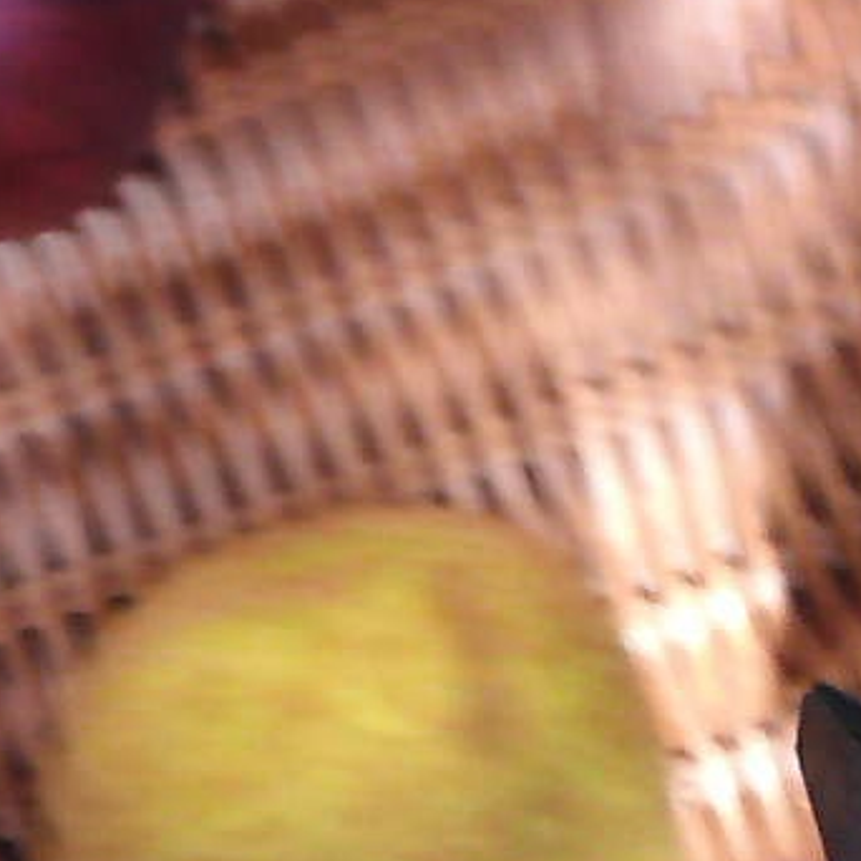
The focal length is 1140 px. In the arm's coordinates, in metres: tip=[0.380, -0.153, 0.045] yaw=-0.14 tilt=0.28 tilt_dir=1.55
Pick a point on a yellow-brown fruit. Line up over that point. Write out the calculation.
Yellow-brown fruit: pixel (376, 789)
Spot straight below the gripper: (390, 723)
Gap right in the picture ~ 0.000 m
Gap up in the picture ~ 0.007 m (as if seen from straight overhead; perspective puts the point's pixel below the landing spot)
Picture right, in the arm's axes = (cos(yaw), sin(yaw)) = (cos(-0.14), sin(-0.14)) = (0.990, -0.140)
Picture up, in the arm's axes = (-sin(yaw), cos(yaw)) = (0.140, 0.990)
Move = gap right * picture right + gap up * picture up = 0.000 * (0.990, -0.140) + 0.007 * (0.140, 0.990) = (0.001, 0.007) m
New position = tip + move = (0.380, -0.153) + (0.001, 0.007) = (0.381, -0.146) m
Length of the move = sqrt(0.001**2 + 0.007**2) = 0.007 m
Lined up to begin with (within 0.02 m)? 0.007 < 0.02, so yes
